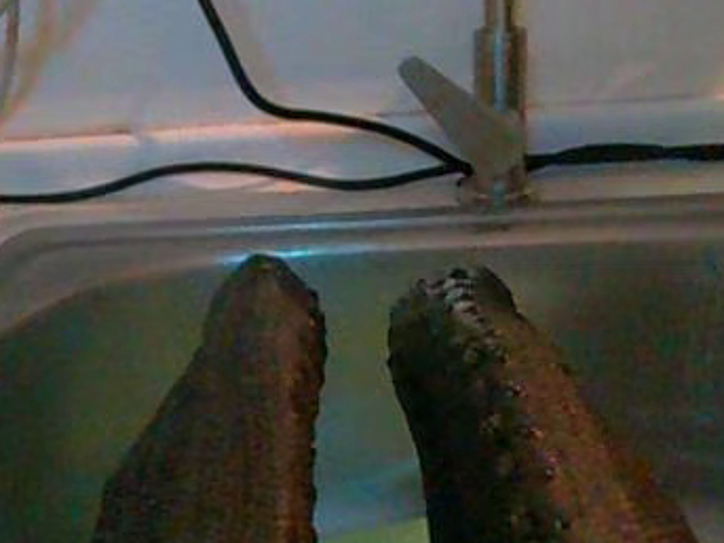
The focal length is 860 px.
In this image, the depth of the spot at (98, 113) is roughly forty-eight centimetres.
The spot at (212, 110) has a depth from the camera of forty-eight centimetres.
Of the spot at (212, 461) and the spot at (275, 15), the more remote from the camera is the spot at (275, 15).
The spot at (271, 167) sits forty-eight centimetres from the camera.
